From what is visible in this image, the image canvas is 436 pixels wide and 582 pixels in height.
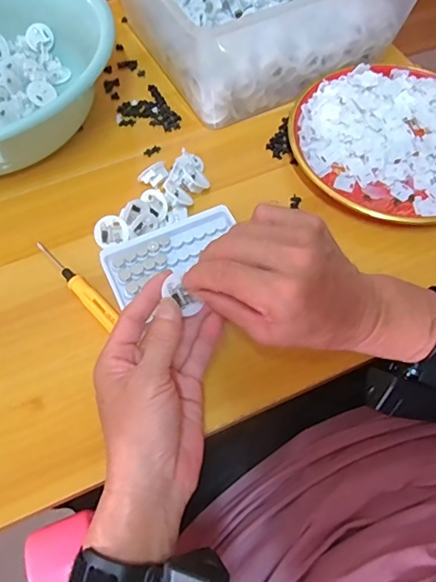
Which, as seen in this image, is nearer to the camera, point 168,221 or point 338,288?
point 338,288

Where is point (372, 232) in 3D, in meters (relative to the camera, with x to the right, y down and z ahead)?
(0.153, -0.060, 0.487)

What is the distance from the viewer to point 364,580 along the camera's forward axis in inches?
12.11

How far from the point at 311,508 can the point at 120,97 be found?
0.462m

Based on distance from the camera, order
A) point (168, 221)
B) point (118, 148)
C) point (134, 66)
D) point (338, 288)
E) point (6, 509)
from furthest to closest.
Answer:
point (134, 66)
point (118, 148)
point (168, 221)
point (6, 509)
point (338, 288)

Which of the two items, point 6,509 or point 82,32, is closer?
point 6,509

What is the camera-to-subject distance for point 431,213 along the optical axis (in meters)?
0.474

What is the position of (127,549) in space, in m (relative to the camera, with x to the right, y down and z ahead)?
(-0.054, 0.150, 0.296)

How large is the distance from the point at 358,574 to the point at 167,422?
14.7cm

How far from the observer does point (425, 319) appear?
34.2 cm

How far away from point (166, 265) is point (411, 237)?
23.9 cm

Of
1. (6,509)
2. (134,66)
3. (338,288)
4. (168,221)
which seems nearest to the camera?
(338,288)

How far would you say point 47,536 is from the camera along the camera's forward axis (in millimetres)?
359

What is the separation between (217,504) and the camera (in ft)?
1.348

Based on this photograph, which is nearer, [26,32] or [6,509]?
[6,509]

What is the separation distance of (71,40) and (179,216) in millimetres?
270

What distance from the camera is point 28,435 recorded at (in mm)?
382

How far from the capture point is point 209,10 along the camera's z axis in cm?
55.8

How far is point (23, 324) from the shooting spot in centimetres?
42.8

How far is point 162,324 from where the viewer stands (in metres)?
0.339

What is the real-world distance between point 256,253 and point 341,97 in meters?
0.293

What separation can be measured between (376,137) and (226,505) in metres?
0.386

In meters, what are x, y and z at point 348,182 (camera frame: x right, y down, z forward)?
(0.133, -0.113, 0.496)
